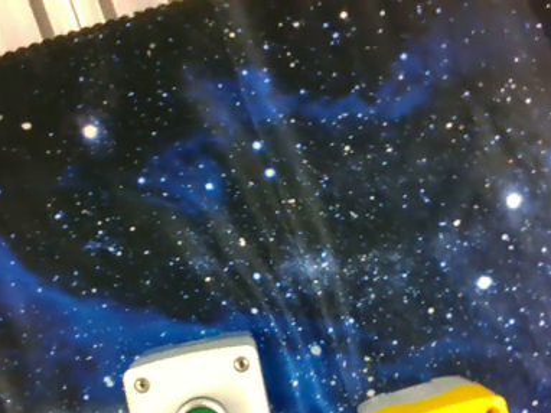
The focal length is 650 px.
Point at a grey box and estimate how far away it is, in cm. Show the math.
Location: (192, 389)
Edges: (126, 408), (262, 373)
Apparent size = sqrt((262 - 126)^2 + (408 - 373)^2) = 140 px
True size: about 7.4 cm
Distance from the camera = focal length * true size / apparent size = 650 * 7.4 / 140 = 34.4 cm
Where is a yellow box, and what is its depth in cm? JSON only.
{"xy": [436, 412], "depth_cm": 33.4}
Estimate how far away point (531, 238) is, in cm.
40.7
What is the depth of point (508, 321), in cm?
41.1
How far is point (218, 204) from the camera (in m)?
0.402
